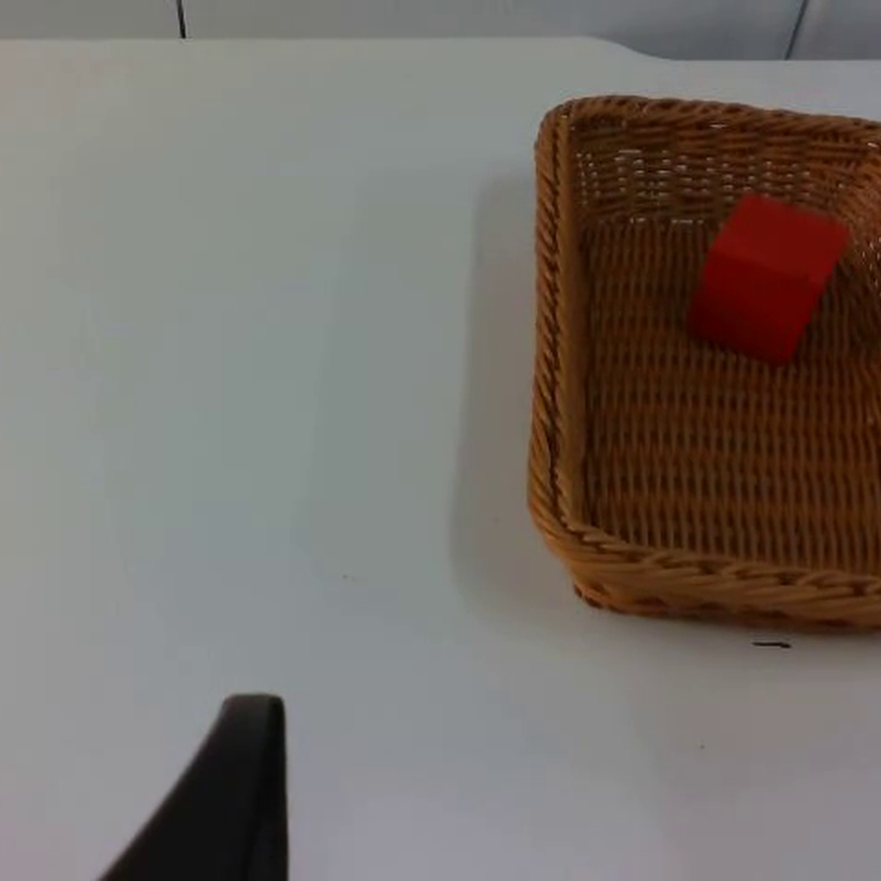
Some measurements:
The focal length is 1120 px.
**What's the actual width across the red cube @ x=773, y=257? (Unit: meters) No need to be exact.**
~0.05 meters

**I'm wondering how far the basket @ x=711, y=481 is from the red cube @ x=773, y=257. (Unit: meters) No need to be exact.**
~0.10 meters

